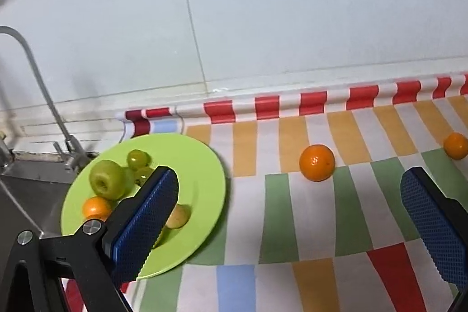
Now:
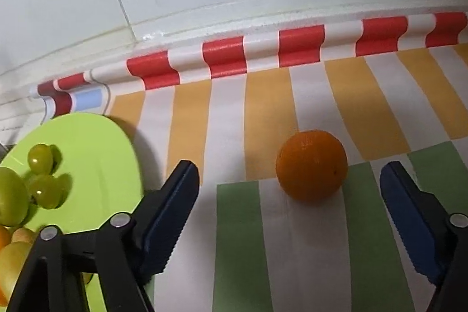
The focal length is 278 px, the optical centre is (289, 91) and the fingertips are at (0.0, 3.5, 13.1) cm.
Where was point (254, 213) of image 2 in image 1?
[286, 187]
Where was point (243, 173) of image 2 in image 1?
[279, 169]
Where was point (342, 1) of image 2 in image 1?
[339, 75]
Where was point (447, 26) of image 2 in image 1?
[410, 89]
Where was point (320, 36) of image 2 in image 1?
[324, 98]
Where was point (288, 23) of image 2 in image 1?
[306, 89]
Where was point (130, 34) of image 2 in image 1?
[204, 87]
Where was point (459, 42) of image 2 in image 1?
[417, 100]
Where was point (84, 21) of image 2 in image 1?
[171, 74]
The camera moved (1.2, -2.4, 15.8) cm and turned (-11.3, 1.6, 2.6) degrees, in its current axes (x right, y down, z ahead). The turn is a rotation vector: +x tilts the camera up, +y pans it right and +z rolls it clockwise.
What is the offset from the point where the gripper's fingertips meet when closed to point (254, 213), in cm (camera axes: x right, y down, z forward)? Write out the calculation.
Same point in image 1: (286, 187)
Lens distortion: large, but it mostly cancels out here
Without the rotation = (286, 187) rotated by (11.3, -1.6, -2.6) degrees = (281, 129)
Shift in y = 129 − 213 = -84 px
Pixels from centre = 129 − 91 = 38 px
Depth = (focal length × move down − pixels from centre × move ahead) / shift = (278 × (-2.4) − 38 × 15.8) / (-84) = (-667.2 − 600.4) / (-84) = -1267.6 / (-84) = 15.1 cm
Right of the camera ≈ -2.1 cm
Down from the camera ≈ 7.2 cm
Offset = (right, down, depth) − fingertips = (-2.1, 7.2, 15.1) − (0.0, 3.5, 13.1) = (-2.1, 3.7, 2.0) cm
If I closed now, would that point be between the fingertips? no
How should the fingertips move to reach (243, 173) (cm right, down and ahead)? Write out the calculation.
Same point in image 1: (279, 169)
Lens distortion: small
Without the rotation = (279, 169) rotated by (11.3, -1.6, -2.6) degrees = (274, 113)
Shift in y = 113 − 173 = -60 px
Pixels from centre = 113 − 91 = 22 px
Depth = (focal length × move down − pixels from centre × move ahead) / shift = (278 × (-2.4) − 22 × 15.8) / (-60) = (-667.2 − 347.6) / (-60) = -1014.8 / (-60) = 16.9 cm
Right of the camera ≈ -2.9 cm
Down from the camera ≈ 5.3 cm
Offset = (right, down, depth) − fingertips = (-2.9, 5.3, 16.9) − (0.0, 3.5, 13.1) = (-2.9, 1.8, 3.8) cm
If I closed now, would that point be between the fingertips? no
